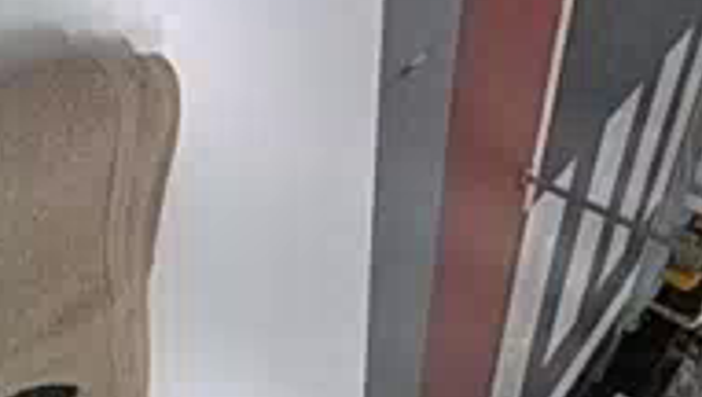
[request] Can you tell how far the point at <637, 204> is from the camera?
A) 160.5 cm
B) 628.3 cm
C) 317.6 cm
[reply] B)
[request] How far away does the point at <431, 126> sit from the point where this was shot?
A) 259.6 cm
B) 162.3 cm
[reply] A)
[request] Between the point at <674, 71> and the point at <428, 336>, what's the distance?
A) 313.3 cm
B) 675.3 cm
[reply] A)
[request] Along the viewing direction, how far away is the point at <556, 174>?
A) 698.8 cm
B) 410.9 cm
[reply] B)
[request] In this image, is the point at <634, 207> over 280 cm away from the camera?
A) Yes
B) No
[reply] A)
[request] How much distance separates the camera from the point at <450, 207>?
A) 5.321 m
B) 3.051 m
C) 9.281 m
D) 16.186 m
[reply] B)
